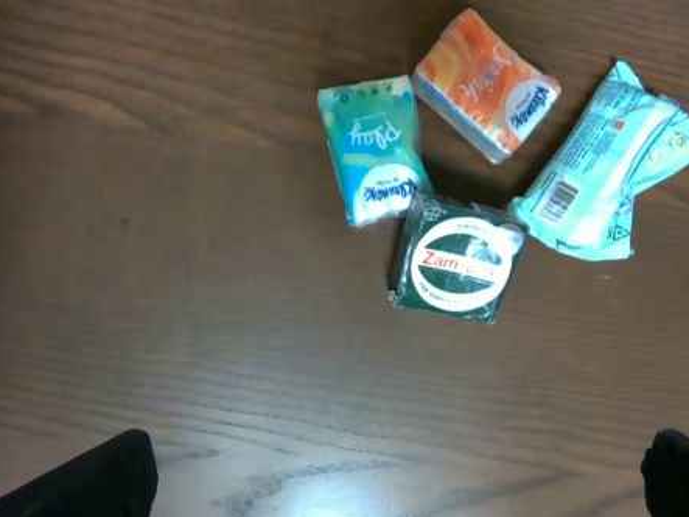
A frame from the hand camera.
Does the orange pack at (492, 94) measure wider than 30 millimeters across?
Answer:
Yes.
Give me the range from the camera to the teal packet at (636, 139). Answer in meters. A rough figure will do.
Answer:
0.29
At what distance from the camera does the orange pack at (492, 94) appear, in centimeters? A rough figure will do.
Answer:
28
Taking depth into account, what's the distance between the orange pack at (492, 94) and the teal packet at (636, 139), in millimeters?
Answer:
88
